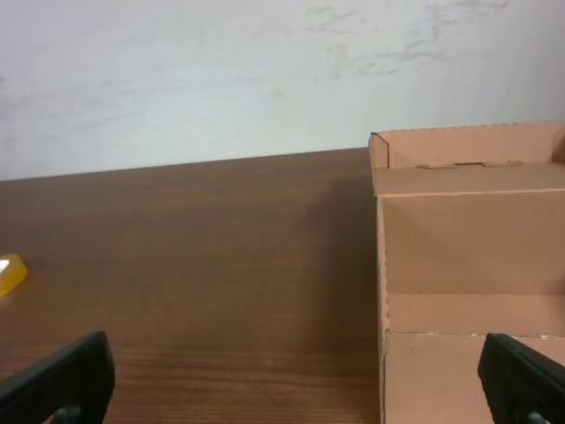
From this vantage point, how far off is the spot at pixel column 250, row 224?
~46.4 cm.
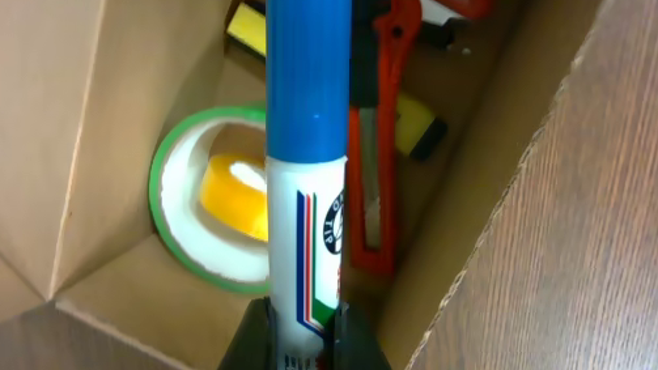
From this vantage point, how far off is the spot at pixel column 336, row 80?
~7.8 cm.
